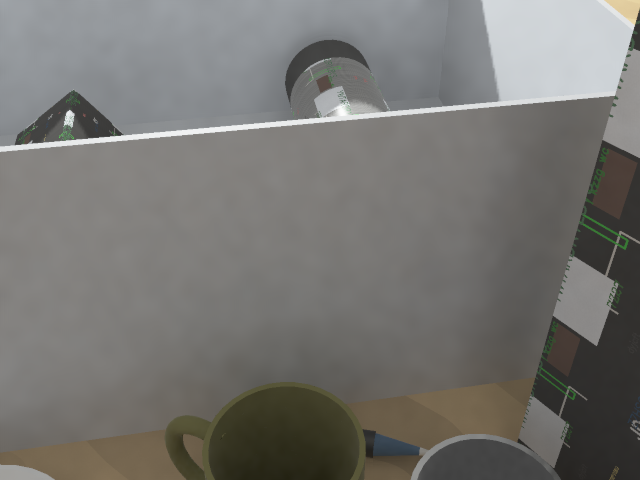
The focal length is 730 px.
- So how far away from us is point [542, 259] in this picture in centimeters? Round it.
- ~44 centimeters
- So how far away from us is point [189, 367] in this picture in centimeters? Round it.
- ~45 centimeters
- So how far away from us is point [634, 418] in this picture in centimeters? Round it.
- ~36 centimeters
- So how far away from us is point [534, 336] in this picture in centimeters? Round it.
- ~48 centimeters
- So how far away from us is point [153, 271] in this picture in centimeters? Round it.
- ~39 centimeters
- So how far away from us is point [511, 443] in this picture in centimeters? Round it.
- ~37 centimeters
